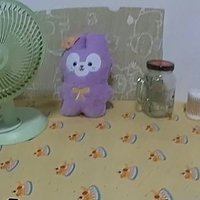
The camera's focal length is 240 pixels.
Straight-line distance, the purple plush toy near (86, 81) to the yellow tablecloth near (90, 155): 8.0 in.
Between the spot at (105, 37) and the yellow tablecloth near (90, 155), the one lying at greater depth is the spot at (105, 37).
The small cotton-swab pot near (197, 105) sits 22.8 in from the camera.
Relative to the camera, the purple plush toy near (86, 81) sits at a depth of 23.1 in.
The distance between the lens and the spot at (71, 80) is 23.5 in.
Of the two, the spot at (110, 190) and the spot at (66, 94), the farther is the spot at (66, 94).
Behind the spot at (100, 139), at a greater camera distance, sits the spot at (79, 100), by 3.2 in.
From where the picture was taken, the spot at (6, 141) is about 19.7 in away.
